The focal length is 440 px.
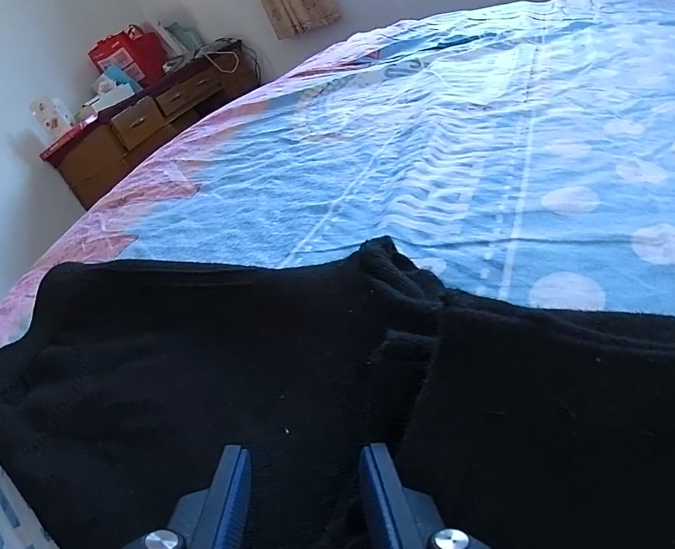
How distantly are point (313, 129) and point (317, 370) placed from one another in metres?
0.342

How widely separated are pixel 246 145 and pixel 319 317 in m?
0.375

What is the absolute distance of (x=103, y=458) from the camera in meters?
0.154

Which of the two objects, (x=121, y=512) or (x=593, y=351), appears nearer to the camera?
(x=593, y=351)

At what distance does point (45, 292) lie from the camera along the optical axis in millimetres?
260

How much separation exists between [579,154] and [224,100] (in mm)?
2302

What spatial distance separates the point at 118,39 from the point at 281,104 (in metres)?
1.995

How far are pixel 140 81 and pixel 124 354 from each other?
2332mm

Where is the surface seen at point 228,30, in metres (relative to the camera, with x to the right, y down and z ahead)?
(-0.601, -1.476, 2.254)

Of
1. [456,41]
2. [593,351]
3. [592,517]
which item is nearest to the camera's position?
[592,517]

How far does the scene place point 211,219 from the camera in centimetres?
33.2

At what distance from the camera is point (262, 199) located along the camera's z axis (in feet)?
1.064

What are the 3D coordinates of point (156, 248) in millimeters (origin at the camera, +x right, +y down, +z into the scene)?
(-141, -23, 324)

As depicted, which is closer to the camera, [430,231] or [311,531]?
[311,531]

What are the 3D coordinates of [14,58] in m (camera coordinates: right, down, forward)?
(-1.598, -1.218, 1.596)

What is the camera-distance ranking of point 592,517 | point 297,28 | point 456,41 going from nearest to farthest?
point 592,517
point 456,41
point 297,28

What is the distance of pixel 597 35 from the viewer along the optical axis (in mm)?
437

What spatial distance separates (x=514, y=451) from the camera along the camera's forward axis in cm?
9.5

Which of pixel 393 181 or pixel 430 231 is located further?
pixel 393 181

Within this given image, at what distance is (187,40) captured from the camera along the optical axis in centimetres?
227.4

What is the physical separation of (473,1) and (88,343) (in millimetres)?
2201

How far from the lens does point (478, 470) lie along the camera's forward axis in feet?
0.317

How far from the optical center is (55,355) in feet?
0.719
